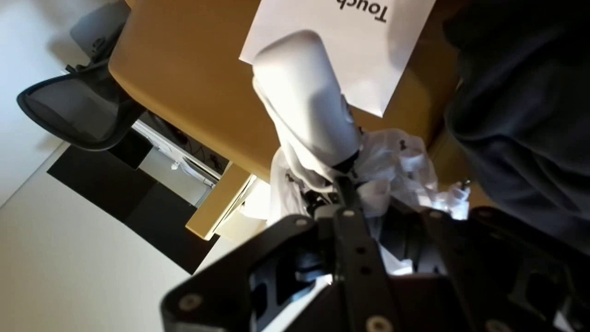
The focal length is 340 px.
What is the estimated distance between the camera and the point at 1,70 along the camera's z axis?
2.091 m

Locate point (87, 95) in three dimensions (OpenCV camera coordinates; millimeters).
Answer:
(-1087, -371, 1757)

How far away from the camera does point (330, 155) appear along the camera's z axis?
167mm

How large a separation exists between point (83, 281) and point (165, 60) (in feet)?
8.328

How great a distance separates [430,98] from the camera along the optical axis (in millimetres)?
467

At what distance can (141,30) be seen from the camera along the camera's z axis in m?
0.586

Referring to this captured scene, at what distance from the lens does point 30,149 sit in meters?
2.592

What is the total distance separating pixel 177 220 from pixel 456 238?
237.6 centimetres

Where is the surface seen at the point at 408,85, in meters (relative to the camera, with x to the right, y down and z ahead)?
(0.155, -0.113, 0.469)

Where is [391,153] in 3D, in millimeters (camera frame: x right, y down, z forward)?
(48, -7, 171)

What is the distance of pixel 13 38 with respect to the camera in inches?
79.92

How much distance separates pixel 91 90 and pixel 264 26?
1.648 m

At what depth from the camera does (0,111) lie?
2244 mm

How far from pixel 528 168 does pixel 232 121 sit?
15.58 inches

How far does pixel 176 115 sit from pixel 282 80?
1.527 feet

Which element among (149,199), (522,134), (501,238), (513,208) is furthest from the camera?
(149,199)

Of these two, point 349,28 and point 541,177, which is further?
point 349,28

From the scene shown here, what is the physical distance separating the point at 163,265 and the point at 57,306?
821 mm

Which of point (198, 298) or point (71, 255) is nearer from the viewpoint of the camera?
point (198, 298)

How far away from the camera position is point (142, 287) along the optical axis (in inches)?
96.15

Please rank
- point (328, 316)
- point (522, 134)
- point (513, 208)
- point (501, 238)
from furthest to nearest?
1. point (513, 208)
2. point (522, 134)
3. point (501, 238)
4. point (328, 316)

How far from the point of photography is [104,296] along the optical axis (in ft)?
8.030

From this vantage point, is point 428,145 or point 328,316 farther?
point 428,145
